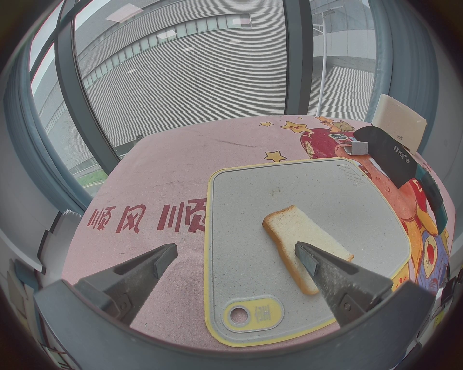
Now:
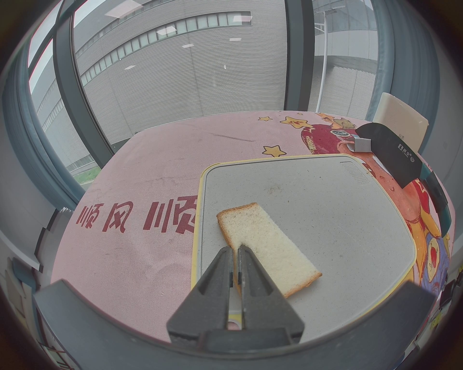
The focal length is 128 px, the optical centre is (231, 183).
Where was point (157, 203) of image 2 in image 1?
[169, 206]
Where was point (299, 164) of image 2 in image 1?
[298, 168]
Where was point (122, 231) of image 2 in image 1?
[136, 232]
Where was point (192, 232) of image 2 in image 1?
[203, 231]
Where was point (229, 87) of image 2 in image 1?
[230, 91]
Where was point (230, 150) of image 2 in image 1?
[234, 155]
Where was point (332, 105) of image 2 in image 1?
[332, 106]
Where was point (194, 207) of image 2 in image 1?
[203, 208]
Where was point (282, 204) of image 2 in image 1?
[283, 205]
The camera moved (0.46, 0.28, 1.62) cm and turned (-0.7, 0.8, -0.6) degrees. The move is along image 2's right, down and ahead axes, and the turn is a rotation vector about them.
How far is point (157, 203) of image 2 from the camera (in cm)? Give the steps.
Same point in image 1: (169, 206)
Lens distortion: too large to triangulate
Estimated depth ≈ 14.5 cm
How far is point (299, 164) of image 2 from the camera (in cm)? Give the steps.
Same point in image 1: (298, 168)
Lens distortion: too large to triangulate
Estimated depth ≈ 17.2 cm
